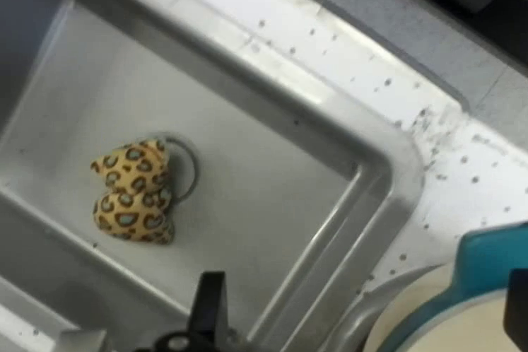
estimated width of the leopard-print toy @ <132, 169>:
0.039 meters
